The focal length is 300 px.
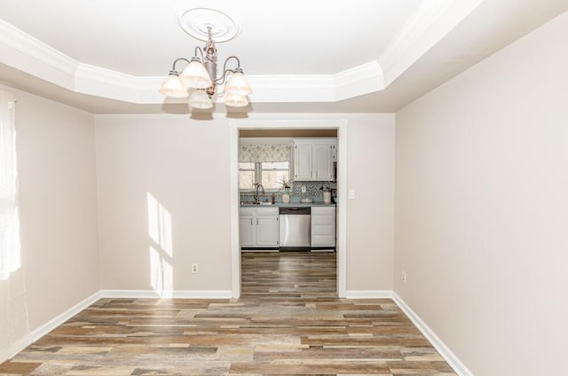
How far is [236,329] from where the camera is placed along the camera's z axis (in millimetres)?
3006

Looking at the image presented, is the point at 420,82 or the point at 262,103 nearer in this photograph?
the point at 420,82

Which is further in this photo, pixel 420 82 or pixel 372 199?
pixel 372 199

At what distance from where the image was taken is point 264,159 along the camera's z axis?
6758mm

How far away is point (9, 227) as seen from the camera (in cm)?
252

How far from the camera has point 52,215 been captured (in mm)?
3061

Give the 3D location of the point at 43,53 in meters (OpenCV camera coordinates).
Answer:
(-1.88, -1.05, 2.35)

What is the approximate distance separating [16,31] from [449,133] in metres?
3.28

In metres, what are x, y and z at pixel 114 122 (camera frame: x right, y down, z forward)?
(-2.07, -0.80, 3.68)

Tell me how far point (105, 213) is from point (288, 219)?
10.9 feet

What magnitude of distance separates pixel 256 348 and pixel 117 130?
9.67 feet

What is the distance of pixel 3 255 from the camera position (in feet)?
8.13

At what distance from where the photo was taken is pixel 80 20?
1.98 meters

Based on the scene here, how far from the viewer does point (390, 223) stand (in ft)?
12.1

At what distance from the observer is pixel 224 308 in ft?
11.4

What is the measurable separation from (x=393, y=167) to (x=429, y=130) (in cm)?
92

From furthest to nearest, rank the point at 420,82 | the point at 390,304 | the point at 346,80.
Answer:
the point at 390,304
the point at 346,80
the point at 420,82

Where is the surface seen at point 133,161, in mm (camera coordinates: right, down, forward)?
(-1846, -321, 3701)

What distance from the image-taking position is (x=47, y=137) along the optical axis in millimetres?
2977

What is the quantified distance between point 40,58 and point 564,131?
11.3 ft

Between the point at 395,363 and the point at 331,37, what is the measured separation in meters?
2.61

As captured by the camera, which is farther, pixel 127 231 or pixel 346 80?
pixel 127 231

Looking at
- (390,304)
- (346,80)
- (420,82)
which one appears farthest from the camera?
(390,304)
